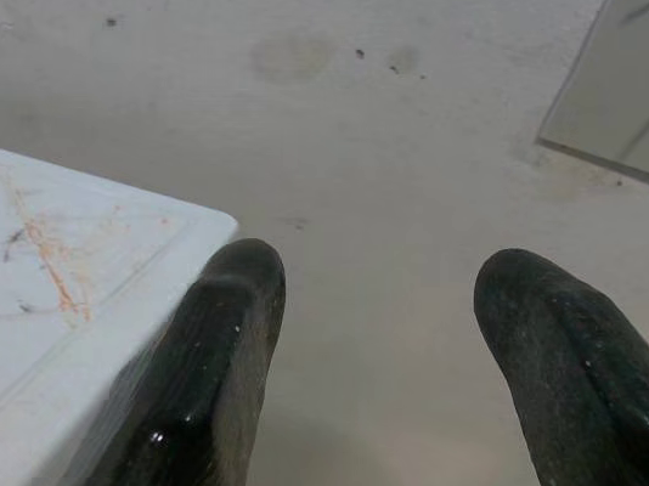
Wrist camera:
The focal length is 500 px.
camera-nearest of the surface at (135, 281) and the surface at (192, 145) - the surface at (135, 281)
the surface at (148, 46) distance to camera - 47.7 centimetres
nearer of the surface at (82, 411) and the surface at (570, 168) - the surface at (82, 411)
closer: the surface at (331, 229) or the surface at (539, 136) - the surface at (539, 136)
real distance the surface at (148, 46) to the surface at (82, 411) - 36.3 centimetres
